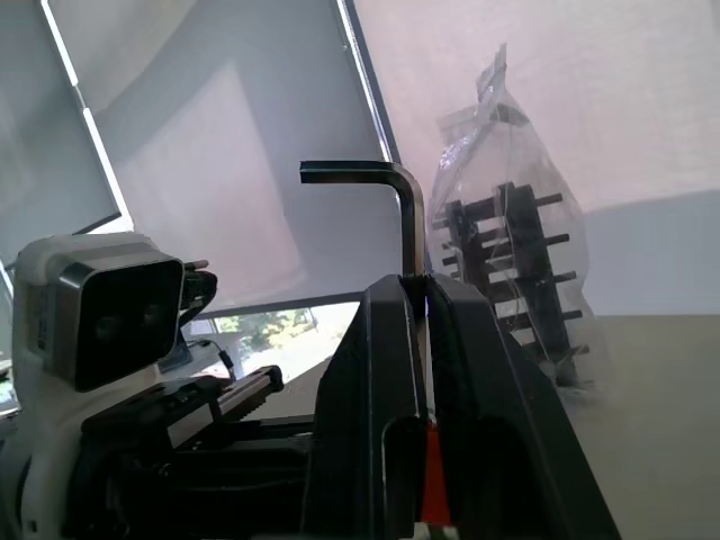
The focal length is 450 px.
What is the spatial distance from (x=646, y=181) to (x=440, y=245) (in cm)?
42.5

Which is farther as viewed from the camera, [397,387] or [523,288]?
[523,288]

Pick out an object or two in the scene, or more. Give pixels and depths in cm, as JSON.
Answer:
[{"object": "L-shaped key", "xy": [403, 214], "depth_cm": 10.7}]

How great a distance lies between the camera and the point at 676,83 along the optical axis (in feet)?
2.103

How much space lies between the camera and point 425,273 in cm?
9.9

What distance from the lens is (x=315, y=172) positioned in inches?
4.53

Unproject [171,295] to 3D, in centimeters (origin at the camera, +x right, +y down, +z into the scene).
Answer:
(-6.3, 0.9, 15.1)

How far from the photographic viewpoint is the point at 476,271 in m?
0.459

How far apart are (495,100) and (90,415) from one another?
13.55 inches

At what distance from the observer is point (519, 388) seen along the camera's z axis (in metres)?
0.063

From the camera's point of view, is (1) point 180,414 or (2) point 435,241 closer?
(1) point 180,414

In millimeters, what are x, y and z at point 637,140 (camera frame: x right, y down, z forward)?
(441, -201, 691)

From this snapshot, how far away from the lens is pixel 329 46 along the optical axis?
3.400 feet

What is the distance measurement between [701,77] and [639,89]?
0.242 feet

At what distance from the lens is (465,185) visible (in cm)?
45.8

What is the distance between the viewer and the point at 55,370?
0.122m

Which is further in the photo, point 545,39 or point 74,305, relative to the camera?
point 545,39

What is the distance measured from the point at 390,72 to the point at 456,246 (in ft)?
2.034
